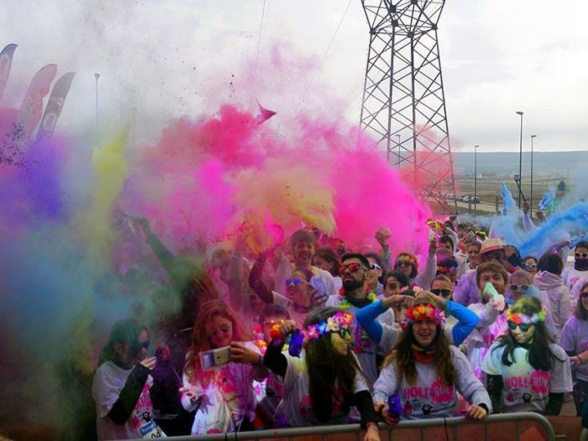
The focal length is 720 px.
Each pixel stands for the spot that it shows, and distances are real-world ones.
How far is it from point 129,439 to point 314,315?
4.17ft

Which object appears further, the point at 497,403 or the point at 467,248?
the point at 467,248

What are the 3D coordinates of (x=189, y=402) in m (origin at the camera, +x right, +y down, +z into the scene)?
(-0.63, 1.10, 4.36)

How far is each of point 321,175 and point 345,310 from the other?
401 centimetres

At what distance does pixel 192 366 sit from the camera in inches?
176

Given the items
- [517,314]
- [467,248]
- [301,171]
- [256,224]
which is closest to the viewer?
[517,314]

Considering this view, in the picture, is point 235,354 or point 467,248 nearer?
point 235,354

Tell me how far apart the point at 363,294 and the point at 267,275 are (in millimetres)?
1615

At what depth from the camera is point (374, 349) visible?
4.91 metres

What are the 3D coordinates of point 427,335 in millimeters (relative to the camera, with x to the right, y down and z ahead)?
(798, 686, 4305)

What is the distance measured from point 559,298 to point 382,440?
369 cm

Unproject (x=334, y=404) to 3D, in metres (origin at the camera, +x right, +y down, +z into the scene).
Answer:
(0.23, 1.05, 4.10)

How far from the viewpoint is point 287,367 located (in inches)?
164

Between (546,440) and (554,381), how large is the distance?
67 centimetres

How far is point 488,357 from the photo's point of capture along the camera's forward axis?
4914 mm

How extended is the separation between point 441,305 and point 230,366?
1380mm

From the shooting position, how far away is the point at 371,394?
4.24 meters

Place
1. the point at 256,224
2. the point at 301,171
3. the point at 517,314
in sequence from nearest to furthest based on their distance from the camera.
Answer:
the point at 517,314
the point at 256,224
the point at 301,171

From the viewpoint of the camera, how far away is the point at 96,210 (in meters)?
5.42

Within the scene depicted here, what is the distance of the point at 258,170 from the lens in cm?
712

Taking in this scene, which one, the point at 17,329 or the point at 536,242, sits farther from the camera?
the point at 536,242

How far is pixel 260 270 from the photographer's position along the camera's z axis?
20.5ft

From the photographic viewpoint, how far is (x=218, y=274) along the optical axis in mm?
6191
